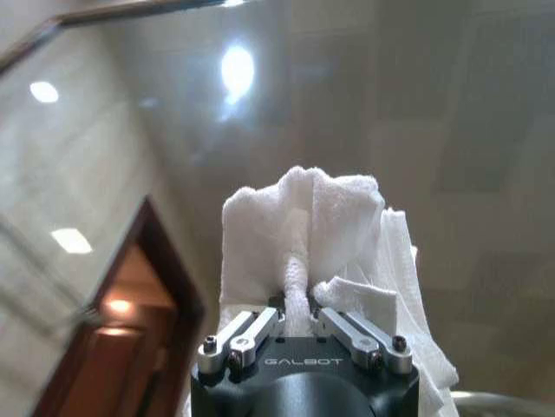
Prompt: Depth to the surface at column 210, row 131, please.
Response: 48.2 in

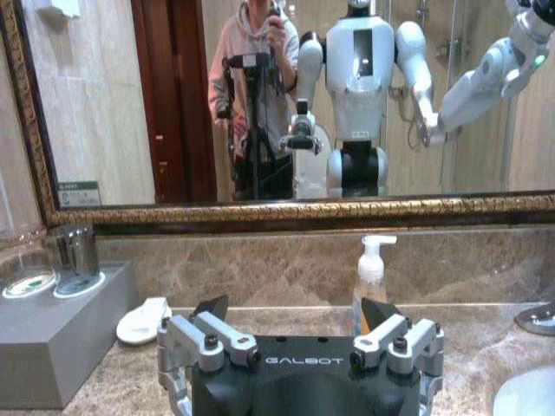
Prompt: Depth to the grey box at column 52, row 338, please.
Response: 12.1 in

